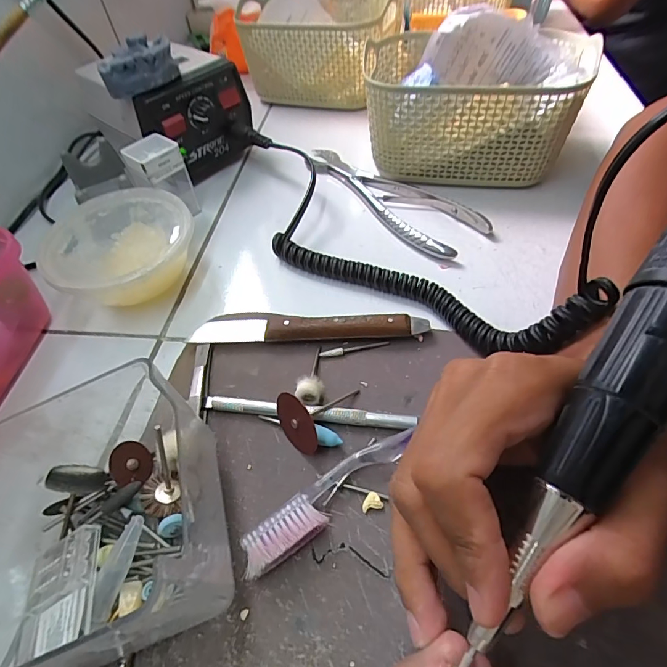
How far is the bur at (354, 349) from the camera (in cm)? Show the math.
Edges: (320, 356), (388, 341)
Physical size across the view ≈ 4.3 cm
Size in pixels = √((388 − 320)² + (356 − 341)²) = 70 px
Focal length ≈ 410 px
Distance = focal length × physical size ÷ size in pixels = 410 × 4.3 ÷ 70 = 25.2 cm
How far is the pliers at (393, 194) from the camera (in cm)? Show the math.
Edges: (312, 159), (492, 234)
Physical size across the view ≈ 17.0 cm
Size in pixels = √((492 − 312)² + (234 − 159)²) = 195 px
Distance = focal length × physical size ÷ size in pixels = 410 × 17.0 ÷ 195 = 35.7 cm
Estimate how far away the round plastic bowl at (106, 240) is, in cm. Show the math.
Edges: (40, 245), (190, 245)
Physical size across the view ≈ 10.9 cm
Size in pixels = 190 − 40 = 150 px
Distance = focal length × physical size ÷ size in pixels = 410 × 10.9 ÷ 150 = 29.8 cm
